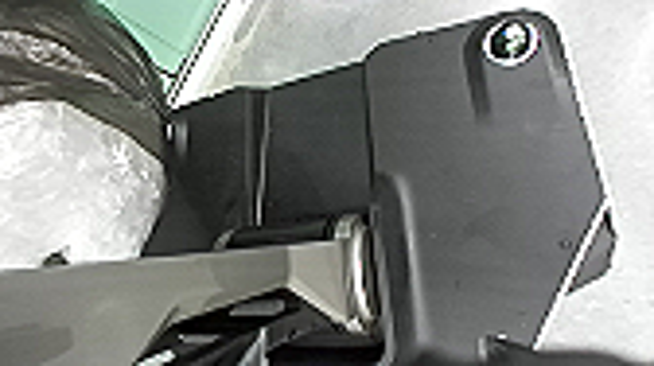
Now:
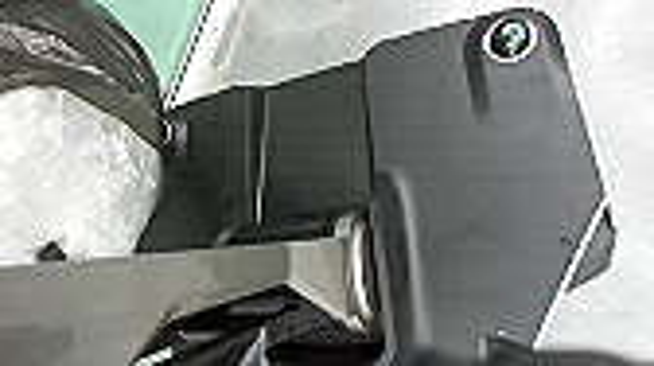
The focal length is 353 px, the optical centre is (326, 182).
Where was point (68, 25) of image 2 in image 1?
[68, 29]
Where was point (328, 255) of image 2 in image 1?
[328, 258]
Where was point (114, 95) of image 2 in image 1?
[116, 103]
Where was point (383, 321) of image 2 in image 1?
[383, 324]
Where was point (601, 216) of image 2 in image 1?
[601, 219]
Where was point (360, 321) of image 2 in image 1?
[359, 324]
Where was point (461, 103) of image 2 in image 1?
[461, 104]
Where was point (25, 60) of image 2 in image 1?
[26, 68]
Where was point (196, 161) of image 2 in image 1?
[197, 162]
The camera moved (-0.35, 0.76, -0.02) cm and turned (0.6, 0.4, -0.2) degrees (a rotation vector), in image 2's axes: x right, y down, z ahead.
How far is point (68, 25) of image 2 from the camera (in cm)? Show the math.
In image 1: (68, 29)
Lens distortion: small
Without the rotation = (68, 29) rotated by (-0.6, -0.4, 0.2) degrees = (66, 32)
Parallax in y = 32 - 25 = 7 px, too small to triangulate
Estimated depth ≈ 29.2 cm
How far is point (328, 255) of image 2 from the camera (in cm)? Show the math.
In image 1: (328, 258)
Lens distortion: small
Without the rotation = (328, 258) rotated by (-0.6, -0.4, 0.2) degrees = (325, 262)
Parallax in y = 262 - 255 = 7 px, too small to triangulate
Estimated depth ≈ 31.5 cm
